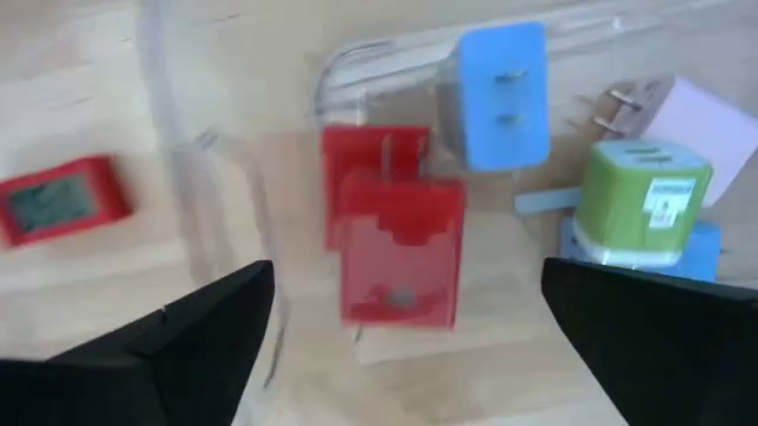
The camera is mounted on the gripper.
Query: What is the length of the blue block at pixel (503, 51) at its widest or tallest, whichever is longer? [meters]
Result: My estimate is 0.046 m.
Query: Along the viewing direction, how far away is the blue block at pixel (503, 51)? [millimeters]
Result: 123 mm.
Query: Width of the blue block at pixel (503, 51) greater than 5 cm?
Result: no
